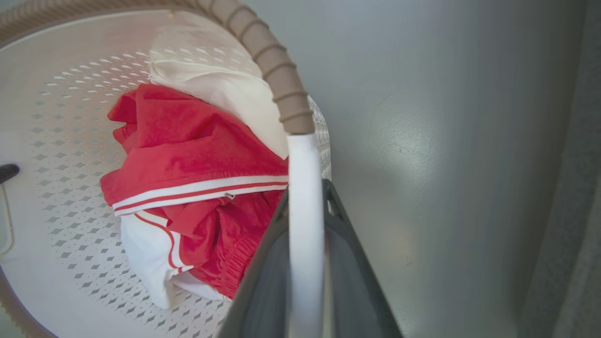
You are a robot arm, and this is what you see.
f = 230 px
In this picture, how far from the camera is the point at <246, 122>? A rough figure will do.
17 cm.
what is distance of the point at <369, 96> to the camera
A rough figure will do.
20 cm.
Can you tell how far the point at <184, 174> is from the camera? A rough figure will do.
16 cm.
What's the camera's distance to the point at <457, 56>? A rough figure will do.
18 cm.
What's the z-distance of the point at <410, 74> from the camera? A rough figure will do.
19 cm.
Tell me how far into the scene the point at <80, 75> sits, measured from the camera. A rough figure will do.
18 cm.
